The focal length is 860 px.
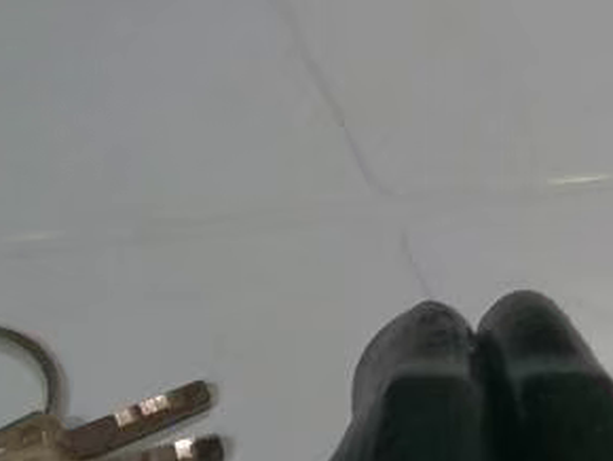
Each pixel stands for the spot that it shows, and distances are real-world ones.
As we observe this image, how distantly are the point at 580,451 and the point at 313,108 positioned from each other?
0.157m

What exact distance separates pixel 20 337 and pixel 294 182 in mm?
64

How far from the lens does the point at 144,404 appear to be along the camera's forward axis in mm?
149

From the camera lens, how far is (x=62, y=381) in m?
0.157

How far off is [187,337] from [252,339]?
0.012m

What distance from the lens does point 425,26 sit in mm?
237

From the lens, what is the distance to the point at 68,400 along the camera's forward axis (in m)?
0.154

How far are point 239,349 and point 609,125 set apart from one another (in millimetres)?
105

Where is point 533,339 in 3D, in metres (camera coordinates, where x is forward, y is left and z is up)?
(0.083, -0.022, -0.011)

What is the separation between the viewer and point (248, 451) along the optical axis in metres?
0.143

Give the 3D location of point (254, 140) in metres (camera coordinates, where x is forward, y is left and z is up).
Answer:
(0.205, 0.011, 0.021)

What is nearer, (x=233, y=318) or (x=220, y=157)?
(x=233, y=318)

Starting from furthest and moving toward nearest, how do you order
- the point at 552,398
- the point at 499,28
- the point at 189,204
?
the point at 499,28 → the point at 189,204 → the point at 552,398

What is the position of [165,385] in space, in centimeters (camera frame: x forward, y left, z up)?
(15.4, 2.4, -2.7)

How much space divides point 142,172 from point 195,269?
3.4 cm

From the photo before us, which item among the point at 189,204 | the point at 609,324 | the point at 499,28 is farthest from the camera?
the point at 499,28

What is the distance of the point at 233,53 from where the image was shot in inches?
9.13

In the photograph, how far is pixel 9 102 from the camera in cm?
22.1

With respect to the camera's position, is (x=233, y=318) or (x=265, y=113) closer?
(x=233, y=318)

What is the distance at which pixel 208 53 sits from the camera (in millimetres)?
232

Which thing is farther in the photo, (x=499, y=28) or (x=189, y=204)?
(x=499, y=28)

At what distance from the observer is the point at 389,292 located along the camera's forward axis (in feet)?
0.548
